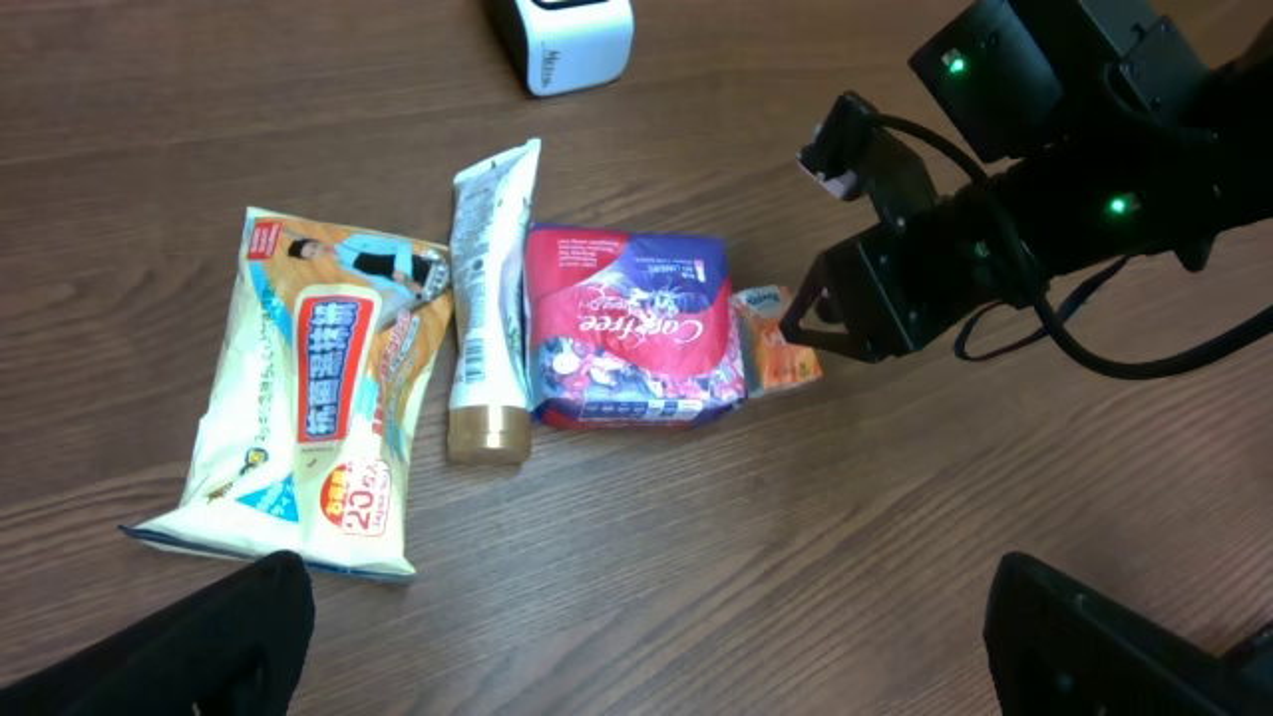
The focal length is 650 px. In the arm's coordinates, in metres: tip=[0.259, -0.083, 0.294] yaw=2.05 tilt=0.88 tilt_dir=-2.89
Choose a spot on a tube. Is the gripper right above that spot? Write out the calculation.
Tube: pixel (488, 436)
Going straight down, the gripper lands at: (491, 618)
Gap right in the picture ≈ -0.014 m
Gap up in the picture ≈ 0.093 m
Picture right, in the arm's axes = (cos(yaw), sin(yaw)) = (cos(2.05), sin(2.05)) = (-0.461, 0.887)
Picture up, in the arm's axes = (-sin(yaw), cos(yaw)) = (-0.887, -0.461)
Move = gap right × picture right + gap up × picture up = -0.014 × (-0.461, 0.887) + 0.093 × (-0.887, -0.461) = (-0.076, -0.055) m
Goal = tip + move = (0.259, -0.083) + (-0.076, -0.055) = (0.183, -0.138) m
Distance to move = √((-0.076)² + (-0.055)²) = 0.094 m
Lined up (within 0.02 m)? 0.094 ≥ 0.02, so no
